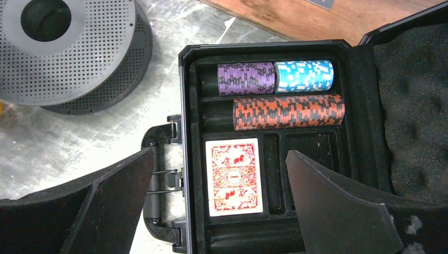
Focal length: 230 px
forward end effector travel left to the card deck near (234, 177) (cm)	5.1
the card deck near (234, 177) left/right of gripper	right
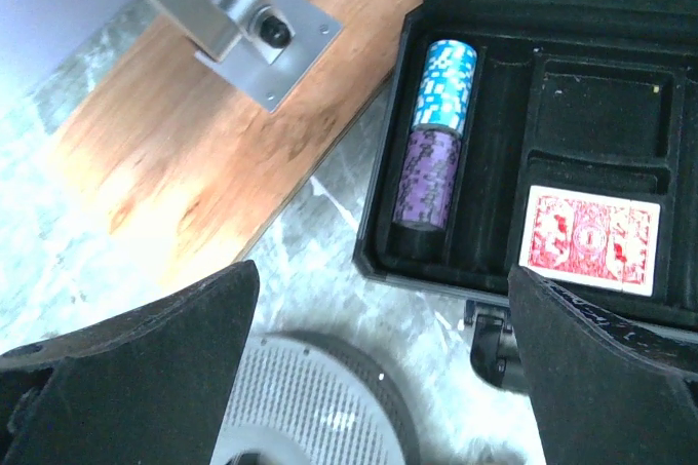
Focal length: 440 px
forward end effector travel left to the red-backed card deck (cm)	10.8
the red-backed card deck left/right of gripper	right
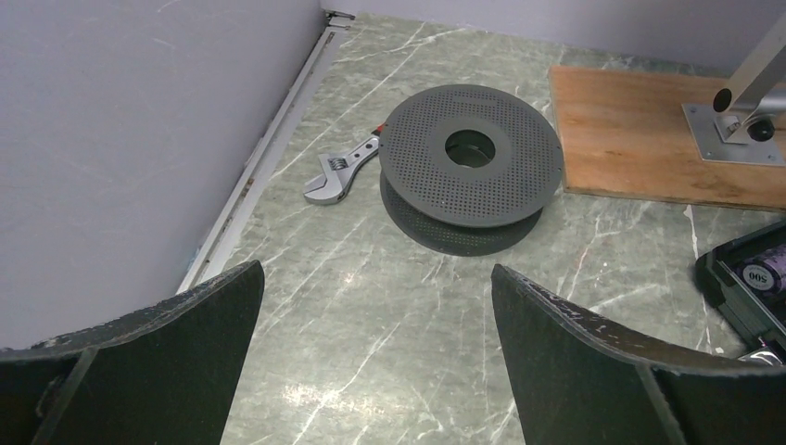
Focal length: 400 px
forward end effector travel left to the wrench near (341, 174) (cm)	27.0
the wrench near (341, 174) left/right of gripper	left
